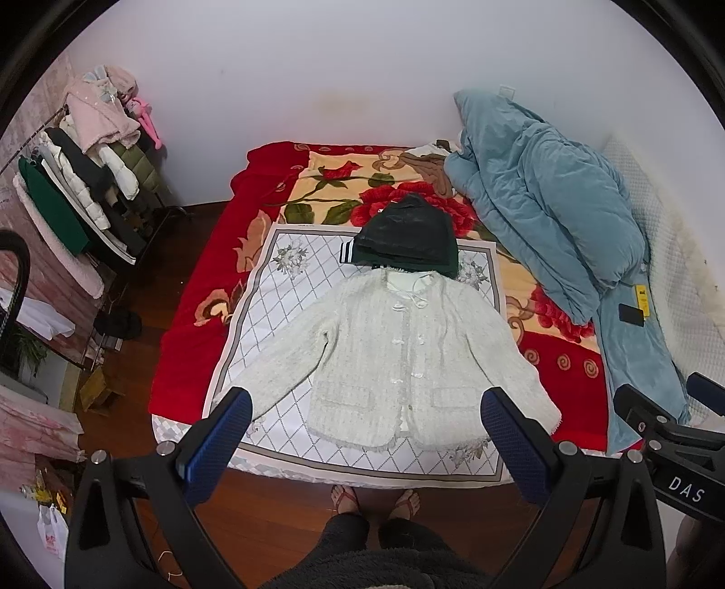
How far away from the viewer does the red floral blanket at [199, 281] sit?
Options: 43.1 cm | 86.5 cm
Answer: 86.5 cm
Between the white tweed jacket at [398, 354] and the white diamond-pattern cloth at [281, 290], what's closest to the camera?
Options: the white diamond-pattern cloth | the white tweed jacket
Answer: the white tweed jacket
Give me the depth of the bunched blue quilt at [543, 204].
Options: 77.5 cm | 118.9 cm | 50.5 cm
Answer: 77.5 cm
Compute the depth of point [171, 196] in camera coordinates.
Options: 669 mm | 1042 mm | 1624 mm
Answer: 1624 mm
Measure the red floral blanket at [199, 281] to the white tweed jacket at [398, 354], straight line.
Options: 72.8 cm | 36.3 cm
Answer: 72.8 cm
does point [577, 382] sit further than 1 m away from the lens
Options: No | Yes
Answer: No
